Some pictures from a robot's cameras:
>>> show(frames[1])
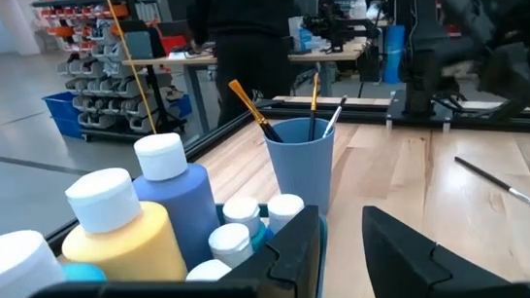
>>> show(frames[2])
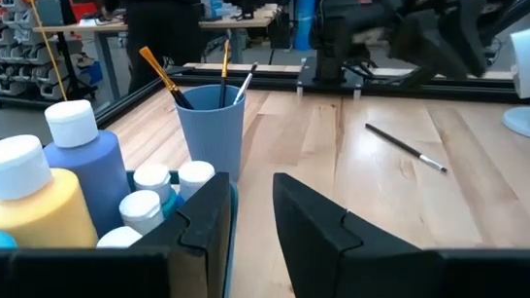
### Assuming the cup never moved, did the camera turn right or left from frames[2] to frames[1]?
left

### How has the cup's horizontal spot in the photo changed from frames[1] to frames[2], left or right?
left

